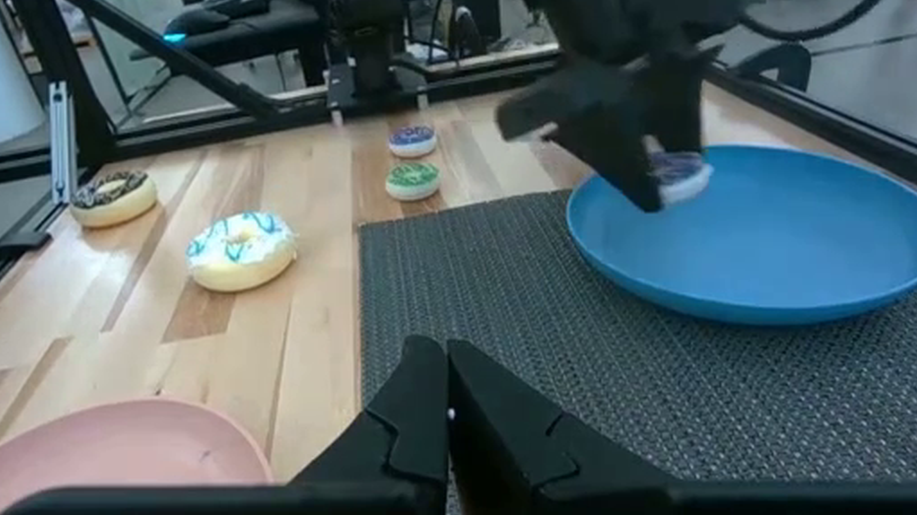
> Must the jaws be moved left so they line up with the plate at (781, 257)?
No
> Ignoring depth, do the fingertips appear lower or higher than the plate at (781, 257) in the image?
Lower
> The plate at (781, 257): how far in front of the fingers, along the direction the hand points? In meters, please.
0.241
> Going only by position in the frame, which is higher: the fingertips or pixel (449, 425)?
The fingertips
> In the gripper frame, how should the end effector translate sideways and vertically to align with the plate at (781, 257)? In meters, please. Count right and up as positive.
(0.231, -0.067)
